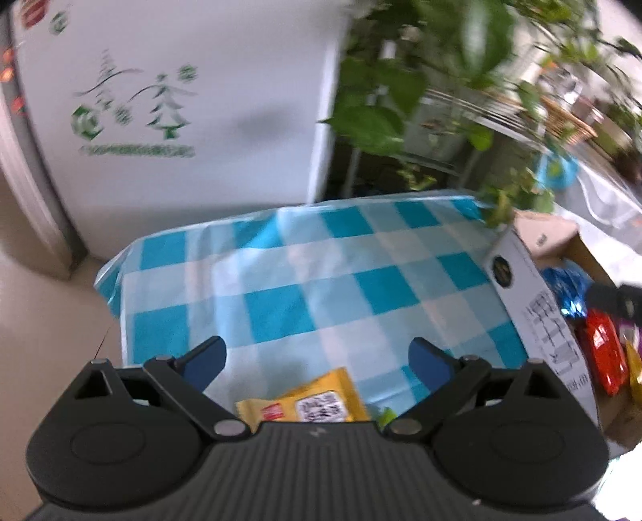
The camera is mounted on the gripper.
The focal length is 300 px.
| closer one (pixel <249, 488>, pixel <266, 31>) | pixel <249, 488> |
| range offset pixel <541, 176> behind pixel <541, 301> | 5.7 inches |
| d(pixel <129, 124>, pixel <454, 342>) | 18.0 inches |
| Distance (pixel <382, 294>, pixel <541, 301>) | 6.7 inches |
